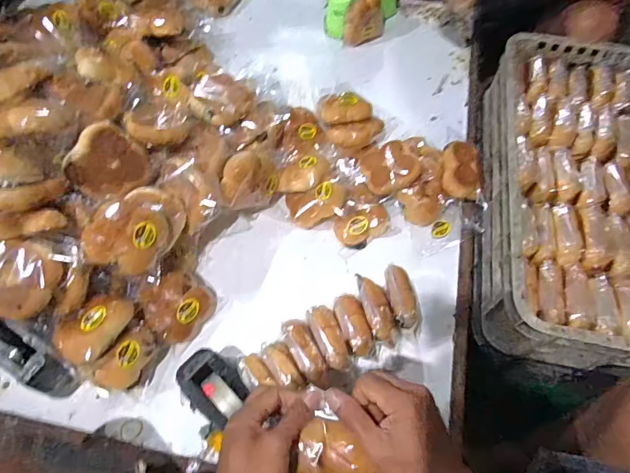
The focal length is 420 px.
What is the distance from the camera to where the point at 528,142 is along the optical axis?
0.75 m

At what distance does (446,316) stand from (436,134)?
1.287 ft

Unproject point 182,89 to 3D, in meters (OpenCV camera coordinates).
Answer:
(-0.251, -0.276, 0.793)

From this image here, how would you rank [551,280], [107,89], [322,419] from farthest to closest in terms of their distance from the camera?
[107,89]
[551,280]
[322,419]

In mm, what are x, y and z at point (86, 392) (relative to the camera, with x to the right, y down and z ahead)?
(-369, 252, 676)

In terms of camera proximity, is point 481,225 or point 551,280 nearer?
point 551,280

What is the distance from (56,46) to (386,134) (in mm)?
689

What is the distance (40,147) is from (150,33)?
0.40 meters

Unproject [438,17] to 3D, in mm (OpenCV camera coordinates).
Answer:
(308, -544, 1059)

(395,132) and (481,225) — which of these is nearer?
(481,225)

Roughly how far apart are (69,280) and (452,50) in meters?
0.95

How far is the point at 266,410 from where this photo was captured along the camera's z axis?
407 mm

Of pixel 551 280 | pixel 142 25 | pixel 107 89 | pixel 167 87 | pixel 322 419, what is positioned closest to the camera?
pixel 322 419

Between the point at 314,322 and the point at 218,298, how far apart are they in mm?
204

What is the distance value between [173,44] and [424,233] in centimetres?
69.0

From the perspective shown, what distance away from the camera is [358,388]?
1.330ft

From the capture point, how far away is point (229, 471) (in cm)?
35.5

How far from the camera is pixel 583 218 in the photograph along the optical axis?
2.162 ft

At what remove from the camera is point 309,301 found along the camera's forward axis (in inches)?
29.89

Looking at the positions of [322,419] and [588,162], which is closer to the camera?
[322,419]

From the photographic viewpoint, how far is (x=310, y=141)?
0.86 m

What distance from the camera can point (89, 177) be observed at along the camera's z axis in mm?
644

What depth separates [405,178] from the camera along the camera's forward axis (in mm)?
774
